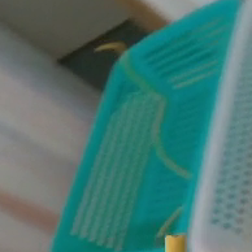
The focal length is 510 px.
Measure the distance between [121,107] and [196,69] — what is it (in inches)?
5.04

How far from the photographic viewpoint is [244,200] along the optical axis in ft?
1.648

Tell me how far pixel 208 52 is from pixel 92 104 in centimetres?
34.4

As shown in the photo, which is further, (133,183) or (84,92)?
(84,92)

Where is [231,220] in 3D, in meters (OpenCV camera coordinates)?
(0.103, 0.091, 0.488)

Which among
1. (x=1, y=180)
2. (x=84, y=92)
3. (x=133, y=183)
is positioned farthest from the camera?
(x=84, y=92)

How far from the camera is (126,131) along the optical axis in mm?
779

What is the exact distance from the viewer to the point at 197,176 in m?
0.510

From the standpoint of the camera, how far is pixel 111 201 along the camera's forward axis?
733 mm

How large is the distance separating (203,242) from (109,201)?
286 mm

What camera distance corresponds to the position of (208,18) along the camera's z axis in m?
0.679

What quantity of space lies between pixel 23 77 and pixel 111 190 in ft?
1.112

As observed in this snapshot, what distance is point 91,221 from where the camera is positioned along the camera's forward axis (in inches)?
27.97

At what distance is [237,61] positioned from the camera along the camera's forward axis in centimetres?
56.2

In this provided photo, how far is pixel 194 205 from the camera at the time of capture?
49.4 cm

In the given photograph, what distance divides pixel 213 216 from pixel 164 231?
202mm

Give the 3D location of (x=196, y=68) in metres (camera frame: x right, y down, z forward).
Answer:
(0.108, -0.087, 0.768)

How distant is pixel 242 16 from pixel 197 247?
28.3 centimetres

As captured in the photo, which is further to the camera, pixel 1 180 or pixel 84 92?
pixel 84 92

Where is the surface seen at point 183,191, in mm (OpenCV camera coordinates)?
(79, 89, 686)

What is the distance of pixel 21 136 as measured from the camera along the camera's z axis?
946 millimetres

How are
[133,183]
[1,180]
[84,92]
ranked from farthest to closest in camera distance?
[84,92]
[1,180]
[133,183]
